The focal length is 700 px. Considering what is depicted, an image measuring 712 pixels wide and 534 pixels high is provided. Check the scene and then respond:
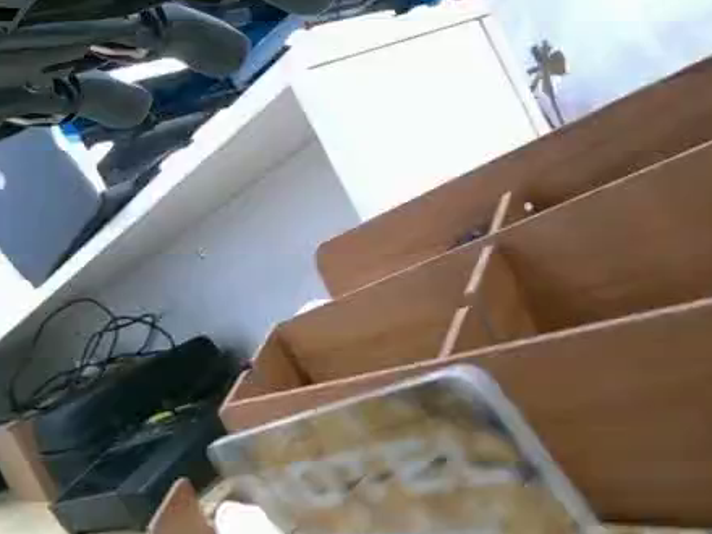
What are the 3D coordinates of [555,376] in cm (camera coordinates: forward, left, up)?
(14.0, -3.7, -2.1)

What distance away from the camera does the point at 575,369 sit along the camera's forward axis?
0.447 feet

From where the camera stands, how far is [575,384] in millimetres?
138

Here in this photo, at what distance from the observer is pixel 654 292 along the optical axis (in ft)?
0.587

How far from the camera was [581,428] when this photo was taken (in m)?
0.141

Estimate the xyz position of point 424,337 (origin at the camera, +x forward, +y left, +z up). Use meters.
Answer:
(0.224, -0.021, -0.022)

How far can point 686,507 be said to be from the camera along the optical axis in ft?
0.441

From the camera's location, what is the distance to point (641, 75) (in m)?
0.722

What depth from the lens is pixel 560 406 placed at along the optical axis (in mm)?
142

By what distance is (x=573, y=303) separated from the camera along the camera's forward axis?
193 mm

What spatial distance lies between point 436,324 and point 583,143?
0.065 metres

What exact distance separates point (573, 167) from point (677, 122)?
0.092 ft

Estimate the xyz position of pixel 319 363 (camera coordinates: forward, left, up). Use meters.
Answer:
(0.258, 0.014, -0.036)

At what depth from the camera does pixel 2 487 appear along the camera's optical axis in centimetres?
99.4
